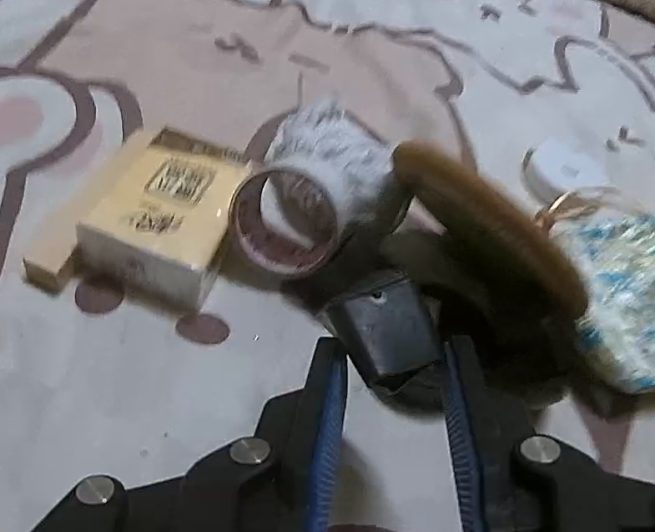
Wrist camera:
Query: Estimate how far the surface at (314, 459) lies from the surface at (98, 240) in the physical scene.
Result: 13.3 centimetres
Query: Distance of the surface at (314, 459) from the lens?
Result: 8.0 centimetres
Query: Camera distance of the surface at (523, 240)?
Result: 14.9 centimetres
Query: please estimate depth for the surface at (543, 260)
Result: 14.9 centimetres
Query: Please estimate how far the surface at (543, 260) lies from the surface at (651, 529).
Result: 10.2 centimetres
